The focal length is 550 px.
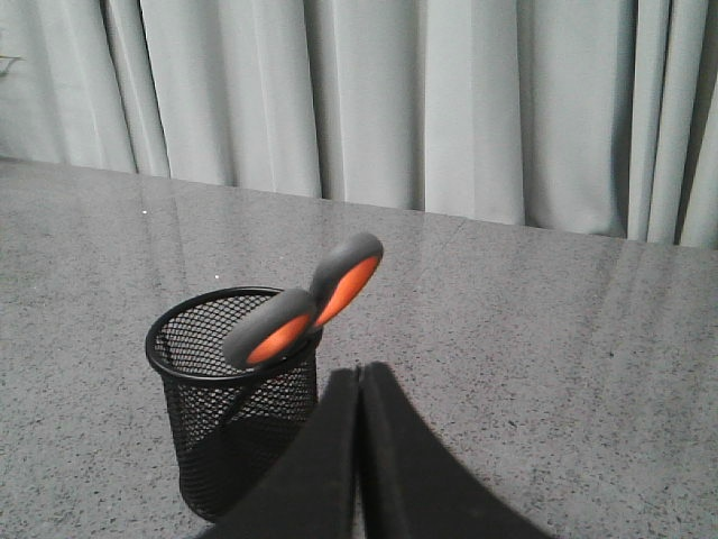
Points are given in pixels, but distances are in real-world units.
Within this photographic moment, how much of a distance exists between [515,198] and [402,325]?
0.932ft

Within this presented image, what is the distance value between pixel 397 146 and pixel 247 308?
0.44 metres

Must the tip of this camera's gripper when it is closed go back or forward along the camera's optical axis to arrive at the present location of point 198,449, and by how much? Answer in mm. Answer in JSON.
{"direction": "forward", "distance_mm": 158}

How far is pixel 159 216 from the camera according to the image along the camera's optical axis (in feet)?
2.37

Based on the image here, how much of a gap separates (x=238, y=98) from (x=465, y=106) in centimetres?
34.4

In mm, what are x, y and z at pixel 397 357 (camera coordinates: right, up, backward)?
(26, -77, -423)

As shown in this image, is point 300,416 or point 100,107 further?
point 100,107

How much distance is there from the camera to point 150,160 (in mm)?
882

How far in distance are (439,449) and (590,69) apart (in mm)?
616

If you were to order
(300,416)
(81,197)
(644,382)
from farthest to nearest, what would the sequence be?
1. (81,197)
2. (644,382)
3. (300,416)

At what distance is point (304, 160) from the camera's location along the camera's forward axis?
2.509 feet

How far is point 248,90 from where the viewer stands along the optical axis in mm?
778

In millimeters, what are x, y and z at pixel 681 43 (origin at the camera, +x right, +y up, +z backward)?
(310, 209, -540)

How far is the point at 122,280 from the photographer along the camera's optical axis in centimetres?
55.5

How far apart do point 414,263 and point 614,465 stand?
0.962 feet

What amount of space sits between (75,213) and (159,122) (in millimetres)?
202

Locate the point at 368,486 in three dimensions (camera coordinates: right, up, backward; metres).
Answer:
(0.001, -0.035, -0.084)

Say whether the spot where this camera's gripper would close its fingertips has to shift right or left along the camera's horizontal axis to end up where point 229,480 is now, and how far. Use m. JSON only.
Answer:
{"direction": "left", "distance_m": 0.068}

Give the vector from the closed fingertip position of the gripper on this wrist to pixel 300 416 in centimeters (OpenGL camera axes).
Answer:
(-3.3, -4.8, -16.1)

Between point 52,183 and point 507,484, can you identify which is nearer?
point 507,484

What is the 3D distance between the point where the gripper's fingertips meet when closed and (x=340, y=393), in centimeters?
2.1

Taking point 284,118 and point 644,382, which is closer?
point 644,382

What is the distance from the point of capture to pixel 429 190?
711mm

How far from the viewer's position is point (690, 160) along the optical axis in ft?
1.95

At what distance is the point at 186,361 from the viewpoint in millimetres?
316

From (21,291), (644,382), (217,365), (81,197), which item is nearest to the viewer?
(217,365)

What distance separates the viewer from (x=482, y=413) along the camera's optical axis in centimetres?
36.4
